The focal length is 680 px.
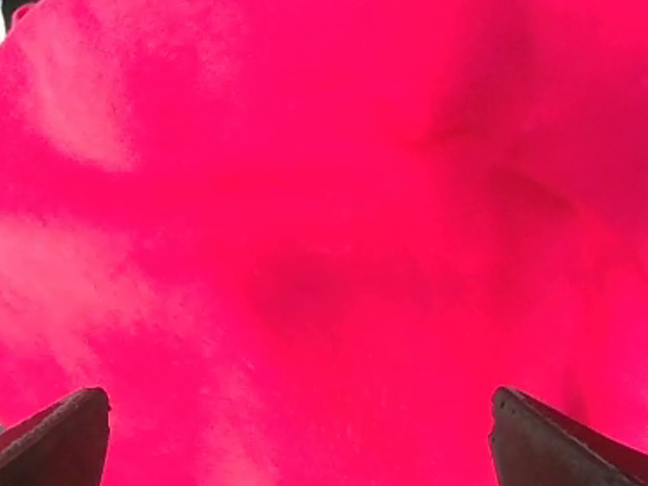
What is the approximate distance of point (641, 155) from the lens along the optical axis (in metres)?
0.223

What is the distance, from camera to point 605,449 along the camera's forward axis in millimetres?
103

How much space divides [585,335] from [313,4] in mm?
141

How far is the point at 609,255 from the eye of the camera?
0.229 metres

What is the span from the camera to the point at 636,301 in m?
0.225

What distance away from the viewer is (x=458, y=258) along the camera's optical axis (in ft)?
0.772

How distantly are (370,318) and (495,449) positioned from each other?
9.8 centimetres

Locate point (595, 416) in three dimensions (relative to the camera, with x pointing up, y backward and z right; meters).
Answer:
(-0.059, -0.226, 0.092)

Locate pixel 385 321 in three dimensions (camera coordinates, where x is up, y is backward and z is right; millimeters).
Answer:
(-28, -237, 22)

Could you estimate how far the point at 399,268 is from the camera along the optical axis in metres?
0.237

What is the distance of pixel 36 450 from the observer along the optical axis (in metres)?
0.105

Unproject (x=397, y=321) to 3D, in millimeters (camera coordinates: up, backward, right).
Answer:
(-28, -236, 26)

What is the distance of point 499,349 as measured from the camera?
0.231 meters

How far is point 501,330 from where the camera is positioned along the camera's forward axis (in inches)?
9.14
